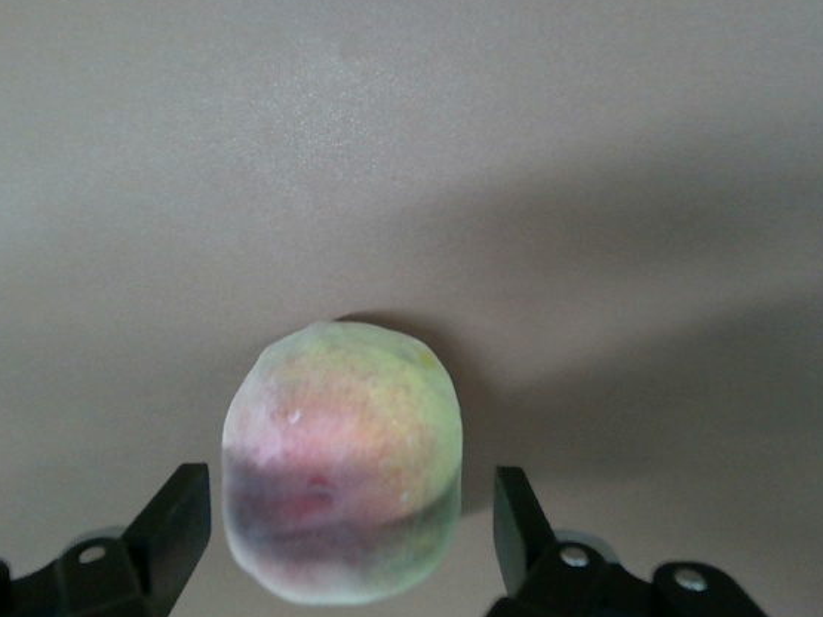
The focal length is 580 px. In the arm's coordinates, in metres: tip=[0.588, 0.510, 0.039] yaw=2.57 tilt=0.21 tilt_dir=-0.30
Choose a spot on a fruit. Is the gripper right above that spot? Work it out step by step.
Fruit: at (343, 484)
Spot straight below the gripper: (355, 487)
Error right in the picture ≈ 0.002 m
Error up in the picture ≈ 0.011 m
Picture right, in the arm's axes = (cos(yaw), sin(yaw)) = (cos(2.57), sin(2.57)) = (-0.841, 0.541)
Picture up, in the arm's axes = (-sin(yaw), cos(yaw)) = (-0.541, -0.841)
Move = error right * picture right + error up * picture up = 0.002 * (-0.841, 0.541) + 0.011 * (-0.541, -0.841) = (-0.008, -0.008) m
Goal = tip + move = (0.588, 0.510) + (-0.008, -0.008) = (0.580, 0.502) m
Length of the move = sqrt((-0.008)^2 + (-0.008)^2) = 0.011 m
Lined up (within 0.02 m)? 0.011 < 0.02, so yes
